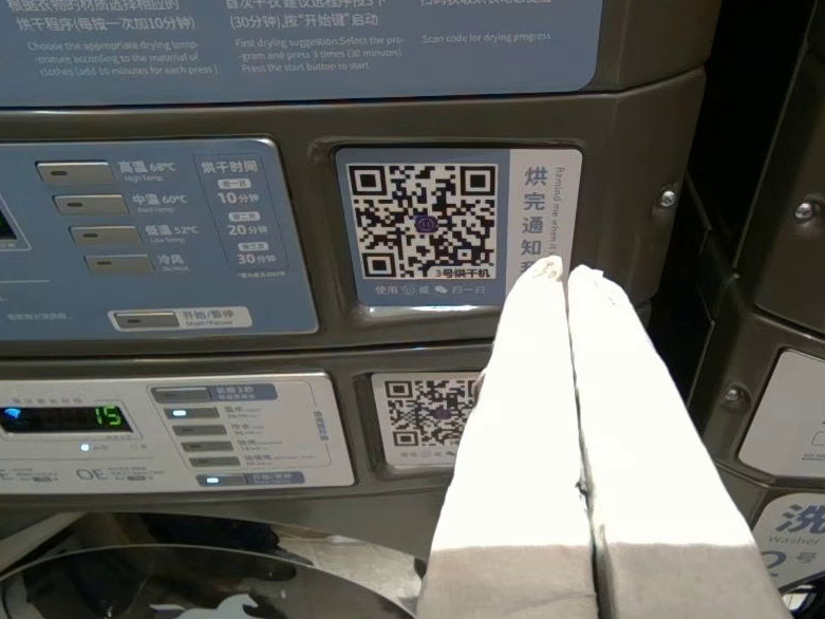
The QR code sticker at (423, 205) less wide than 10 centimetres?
yep
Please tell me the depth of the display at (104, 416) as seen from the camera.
about 37.6 centimetres
